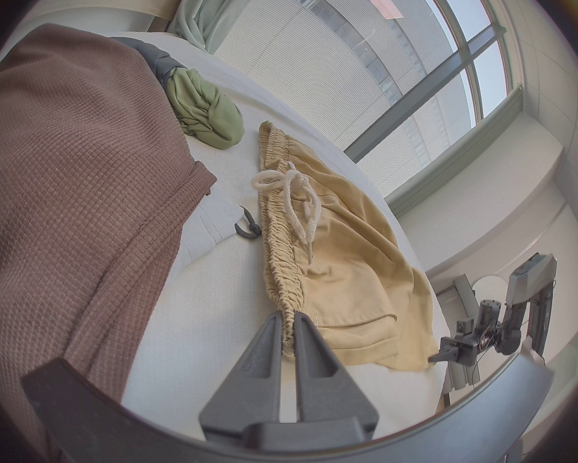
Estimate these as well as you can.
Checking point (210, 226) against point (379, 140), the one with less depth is point (210, 226).
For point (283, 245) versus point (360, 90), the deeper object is point (360, 90).
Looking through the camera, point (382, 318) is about 125 mm away.
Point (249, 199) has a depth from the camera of 154 mm.
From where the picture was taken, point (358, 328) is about 114 mm away.
